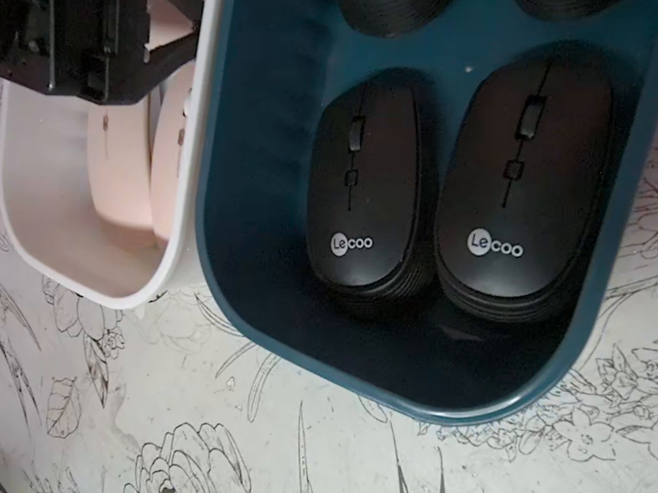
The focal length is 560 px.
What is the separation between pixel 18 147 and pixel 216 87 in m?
0.189

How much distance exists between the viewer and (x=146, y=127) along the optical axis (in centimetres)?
36.4

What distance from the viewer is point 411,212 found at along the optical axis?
23.2 cm

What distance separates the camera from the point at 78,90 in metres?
0.253

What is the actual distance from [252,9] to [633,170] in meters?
0.166

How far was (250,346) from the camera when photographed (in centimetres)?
31.7

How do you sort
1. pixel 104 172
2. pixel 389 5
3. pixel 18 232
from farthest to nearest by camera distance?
pixel 104 172 > pixel 18 232 > pixel 389 5

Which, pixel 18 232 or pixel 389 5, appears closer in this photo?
pixel 389 5

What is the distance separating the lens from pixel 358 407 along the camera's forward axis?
0.912ft

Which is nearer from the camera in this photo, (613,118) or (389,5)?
(613,118)

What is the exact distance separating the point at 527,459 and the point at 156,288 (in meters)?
0.178

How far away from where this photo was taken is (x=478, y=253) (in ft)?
0.691

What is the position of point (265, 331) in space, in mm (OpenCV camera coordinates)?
(-25, 33, 226)

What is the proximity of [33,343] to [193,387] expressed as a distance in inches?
7.16

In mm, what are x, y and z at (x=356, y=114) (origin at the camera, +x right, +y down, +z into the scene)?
(12, -53, 254)

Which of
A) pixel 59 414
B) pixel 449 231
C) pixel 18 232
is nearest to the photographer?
pixel 449 231

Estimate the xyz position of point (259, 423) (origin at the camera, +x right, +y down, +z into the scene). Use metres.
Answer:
(-0.039, 0.094, 0.314)

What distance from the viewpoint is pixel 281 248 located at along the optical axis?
0.274 metres

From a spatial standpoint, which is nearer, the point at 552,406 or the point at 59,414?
the point at 552,406

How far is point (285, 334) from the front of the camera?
227 millimetres

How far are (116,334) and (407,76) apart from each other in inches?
10.03

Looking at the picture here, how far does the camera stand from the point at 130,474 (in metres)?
0.378

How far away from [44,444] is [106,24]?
328 mm
